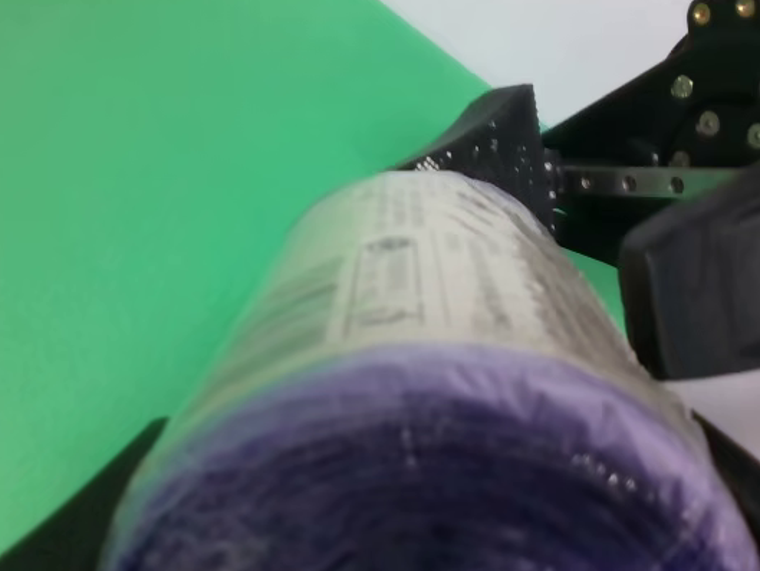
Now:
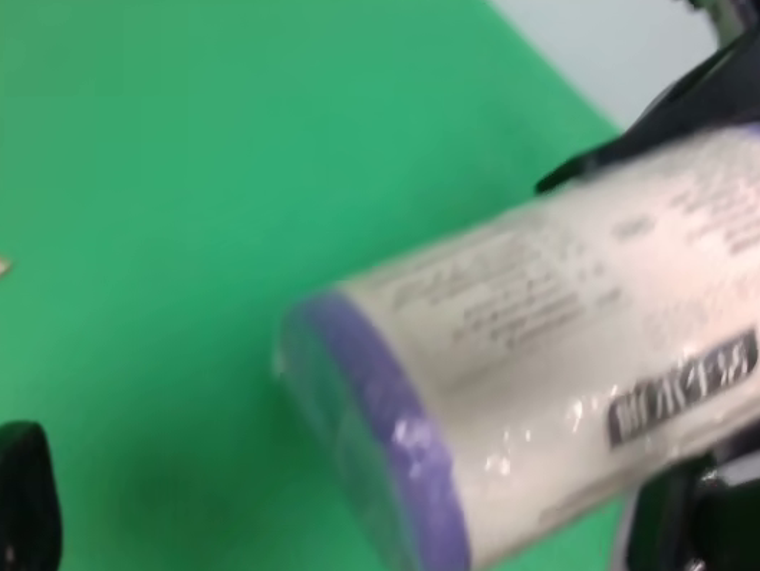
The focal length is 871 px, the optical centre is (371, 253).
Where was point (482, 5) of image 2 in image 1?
[407, 26]
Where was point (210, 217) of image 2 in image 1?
[139, 296]
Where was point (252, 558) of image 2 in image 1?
out of view
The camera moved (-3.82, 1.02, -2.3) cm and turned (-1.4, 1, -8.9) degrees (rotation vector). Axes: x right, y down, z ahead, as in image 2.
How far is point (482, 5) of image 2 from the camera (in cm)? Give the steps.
Match in image 1: (407, 26)
Lens distortion: small
Corrected for the turn = (407, 26) rotated by (1.4, -1, 8.9) degrees = (429, 11)
Disparity in x = 429 − 482 = -53 px
Pixels from centre = 429 − 371 = 58 px
Depth = (focal length × move right − pixels from centre × move ahead) / disparity = (871 × (-3.82) − 58 × (-2.3)) / (-53) = (-3327.22 − (-133.4)) / (-53) = -3193.82 / (-53) = 60.3 cm
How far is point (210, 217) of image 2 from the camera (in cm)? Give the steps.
Match in image 1: (139, 296)
Lens distortion: small
Corrected for the turn = (139, 296) rotated by (1.4, -1, 8.9) degrees = (121, 237)
Disparity in x = 121 − 210 = -89 px
Pixels from centre = 121 − 371 = -250 px
Depth = (focal length × move right − pixels from centre × move ahead) / disparity = (871 × (-3.82) − (-250) × (-2.3)) / (-89) = (-3327.22 − 575) / (-89) = -3902.22 / (-89) = 43.8 cm
